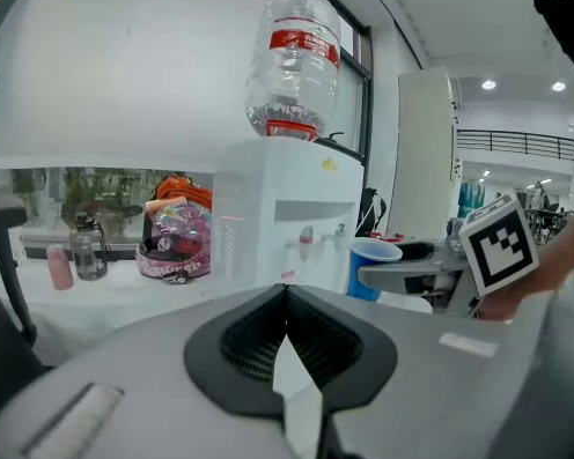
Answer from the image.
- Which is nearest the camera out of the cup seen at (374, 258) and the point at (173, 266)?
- The cup seen at (374, 258).
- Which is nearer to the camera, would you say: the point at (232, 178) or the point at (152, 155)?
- The point at (232, 178).
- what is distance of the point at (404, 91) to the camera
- 0.96 m.
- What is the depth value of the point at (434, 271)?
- 0.14 m.
